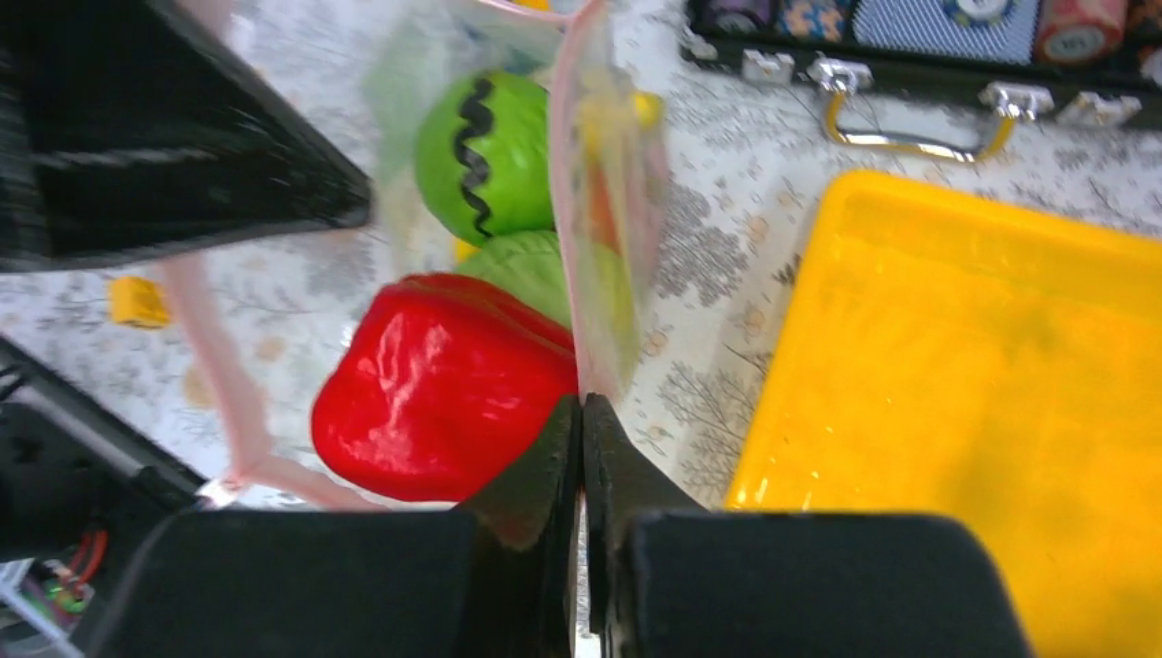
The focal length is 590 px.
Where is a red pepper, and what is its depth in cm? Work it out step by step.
Pixel: (446, 387)
Edge pixels: (388, 495), (507, 292)
Apparent size = sqrt((507 - 388)**2 + (495 - 292)**2) = 235 px
Physical size ~ 7.0 cm
Depth = focal length * physical size / apparent size = 590 * 7.0 / 235 = 17.6 cm
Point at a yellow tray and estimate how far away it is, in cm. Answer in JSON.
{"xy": [962, 400], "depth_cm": 33.4}
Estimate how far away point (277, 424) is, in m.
0.41
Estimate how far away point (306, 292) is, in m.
0.42
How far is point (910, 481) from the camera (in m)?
0.33
